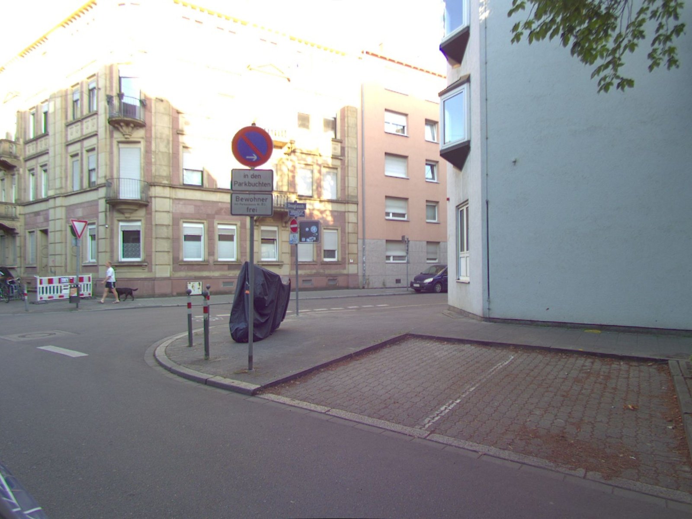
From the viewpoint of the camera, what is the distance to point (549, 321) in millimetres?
9281

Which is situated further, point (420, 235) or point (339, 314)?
point (420, 235)

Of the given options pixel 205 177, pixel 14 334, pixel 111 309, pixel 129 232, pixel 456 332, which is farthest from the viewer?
pixel 205 177

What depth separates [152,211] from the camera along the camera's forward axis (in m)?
19.8

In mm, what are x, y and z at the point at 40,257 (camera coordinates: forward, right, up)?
(24216, -17305, 87)

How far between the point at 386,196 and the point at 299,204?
1542 cm

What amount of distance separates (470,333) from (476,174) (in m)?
4.03

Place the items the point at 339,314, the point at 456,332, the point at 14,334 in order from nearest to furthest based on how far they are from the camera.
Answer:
1. the point at 456,332
2. the point at 14,334
3. the point at 339,314

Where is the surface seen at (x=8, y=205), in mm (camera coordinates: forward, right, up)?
(24922, -19696, 3086)

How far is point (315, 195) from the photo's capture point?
80.9 ft

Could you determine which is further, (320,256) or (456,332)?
(320,256)

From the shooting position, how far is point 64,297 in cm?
1826

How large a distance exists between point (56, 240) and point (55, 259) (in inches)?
38.8

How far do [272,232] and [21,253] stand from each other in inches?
609

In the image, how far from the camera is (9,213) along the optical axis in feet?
81.9

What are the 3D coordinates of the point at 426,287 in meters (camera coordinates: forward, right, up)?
(24.26, 4.53, -1.54)

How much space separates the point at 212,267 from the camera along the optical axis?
21322 mm

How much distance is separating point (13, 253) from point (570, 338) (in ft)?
100

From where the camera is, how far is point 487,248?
1004 centimetres

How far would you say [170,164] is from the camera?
20.3 metres

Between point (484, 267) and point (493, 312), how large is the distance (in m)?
1.03

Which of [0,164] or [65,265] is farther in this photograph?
[0,164]

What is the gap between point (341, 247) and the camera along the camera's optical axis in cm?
2560
